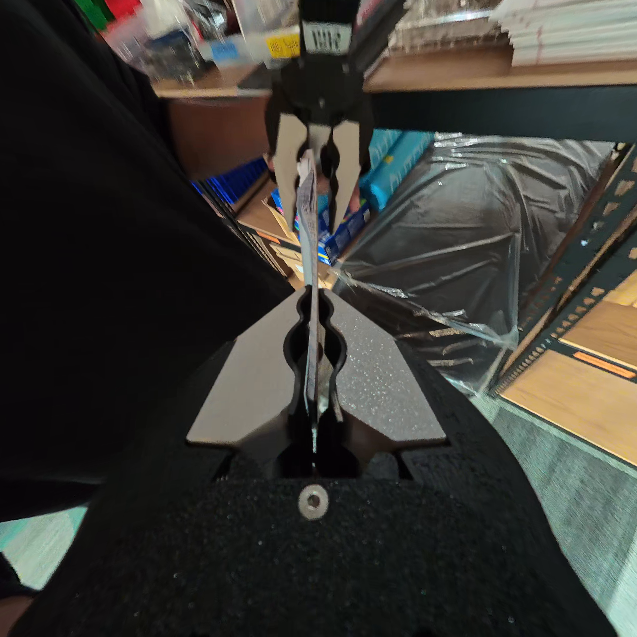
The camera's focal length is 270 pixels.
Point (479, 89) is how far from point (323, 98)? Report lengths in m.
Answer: It comes to 0.218 m.
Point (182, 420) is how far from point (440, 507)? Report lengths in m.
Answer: It comes to 0.061 m.
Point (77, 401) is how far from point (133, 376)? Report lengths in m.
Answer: It comes to 0.039 m.
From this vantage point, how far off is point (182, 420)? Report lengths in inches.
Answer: Looks like 2.7 in.
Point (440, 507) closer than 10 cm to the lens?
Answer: yes
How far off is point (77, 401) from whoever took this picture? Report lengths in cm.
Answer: About 20.1 cm from the camera.
